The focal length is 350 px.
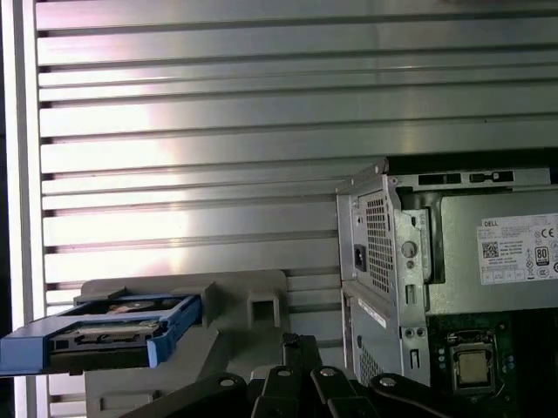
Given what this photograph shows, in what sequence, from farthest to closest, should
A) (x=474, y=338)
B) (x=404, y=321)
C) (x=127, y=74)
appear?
(x=127, y=74)
(x=474, y=338)
(x=404, y=321)

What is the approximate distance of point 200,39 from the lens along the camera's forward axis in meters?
0.380

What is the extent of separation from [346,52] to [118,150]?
0.904 ft

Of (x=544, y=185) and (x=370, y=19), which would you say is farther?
(x=370, y=19)

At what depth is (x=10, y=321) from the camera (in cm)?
37.1

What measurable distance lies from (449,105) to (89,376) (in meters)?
0.489

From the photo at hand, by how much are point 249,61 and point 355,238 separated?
0.740 feet

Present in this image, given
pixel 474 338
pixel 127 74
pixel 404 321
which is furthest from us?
pixel 127 74

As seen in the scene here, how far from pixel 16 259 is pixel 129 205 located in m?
0.135

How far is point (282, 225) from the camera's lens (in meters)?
0.377

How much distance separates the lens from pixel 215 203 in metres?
0.376

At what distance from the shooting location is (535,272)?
0.220 meters

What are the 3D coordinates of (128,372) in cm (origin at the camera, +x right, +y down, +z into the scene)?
(-15.8, 16.7, 35.8)

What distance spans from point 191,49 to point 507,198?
340mm

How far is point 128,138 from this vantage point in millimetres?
376

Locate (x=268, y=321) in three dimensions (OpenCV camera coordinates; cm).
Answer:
(-1.1, 11.5, 36.4)

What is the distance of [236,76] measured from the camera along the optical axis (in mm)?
381

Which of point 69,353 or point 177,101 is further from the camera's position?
point 177,101

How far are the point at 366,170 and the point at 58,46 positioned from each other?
36.6 cm

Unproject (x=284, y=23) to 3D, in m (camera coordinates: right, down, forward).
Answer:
(0.006, -0.212, 0.383)

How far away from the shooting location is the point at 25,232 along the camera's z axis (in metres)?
0.372

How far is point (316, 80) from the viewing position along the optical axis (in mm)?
383

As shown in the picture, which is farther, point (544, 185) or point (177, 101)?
point (177, 101)
